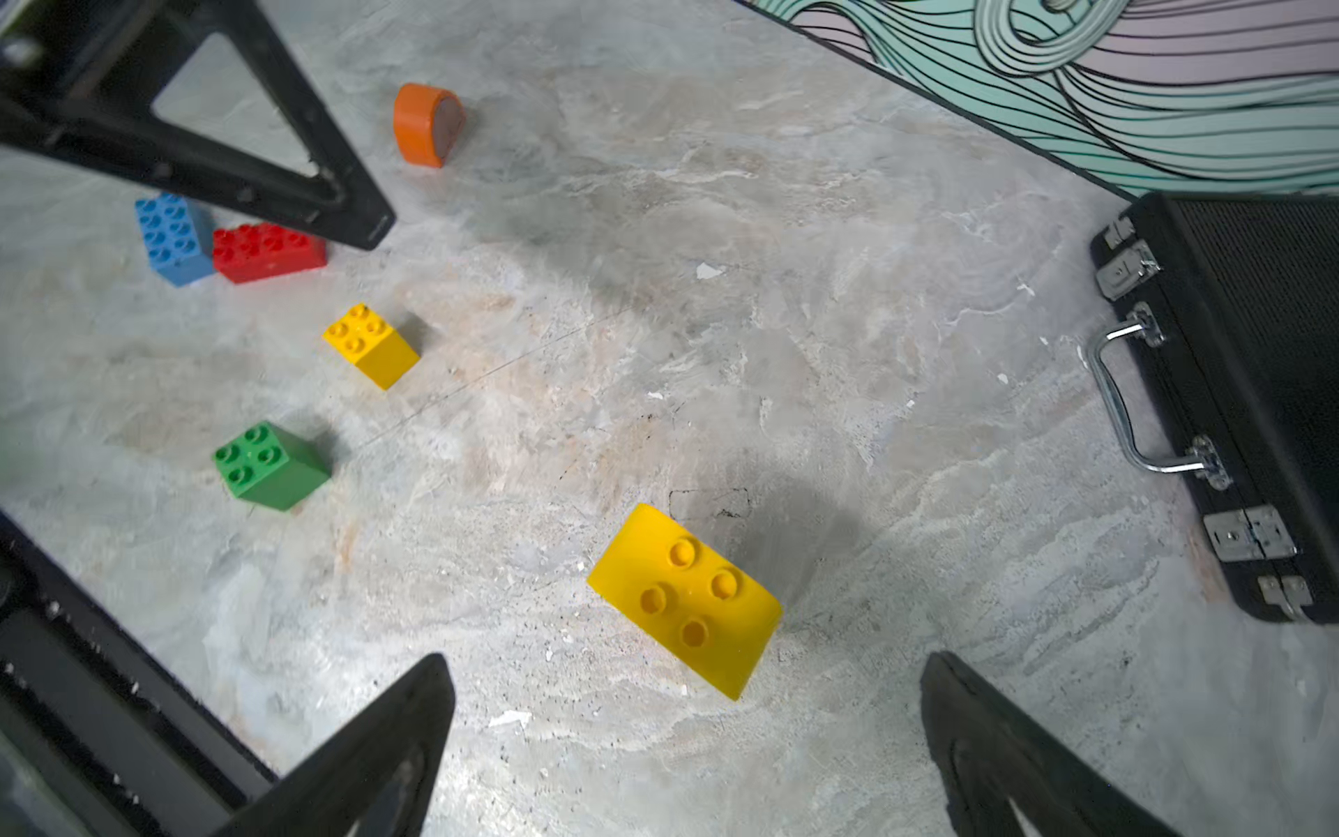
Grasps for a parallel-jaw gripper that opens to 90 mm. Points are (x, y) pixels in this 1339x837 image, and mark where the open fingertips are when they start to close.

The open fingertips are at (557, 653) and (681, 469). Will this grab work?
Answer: Yes

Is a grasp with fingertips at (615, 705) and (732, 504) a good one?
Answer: Yes

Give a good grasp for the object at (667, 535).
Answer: [[638, 670], [718, 534]]

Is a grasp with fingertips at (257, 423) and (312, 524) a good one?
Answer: Yes

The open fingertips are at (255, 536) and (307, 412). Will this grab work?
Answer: Yes

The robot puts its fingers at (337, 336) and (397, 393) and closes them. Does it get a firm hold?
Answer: Yes

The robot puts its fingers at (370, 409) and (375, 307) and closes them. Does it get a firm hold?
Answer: Yes

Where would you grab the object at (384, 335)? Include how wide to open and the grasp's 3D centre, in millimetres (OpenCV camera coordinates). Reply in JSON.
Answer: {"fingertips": [[335, 393], [414, 314]], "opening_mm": 72, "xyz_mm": [-212, -40, 327]}

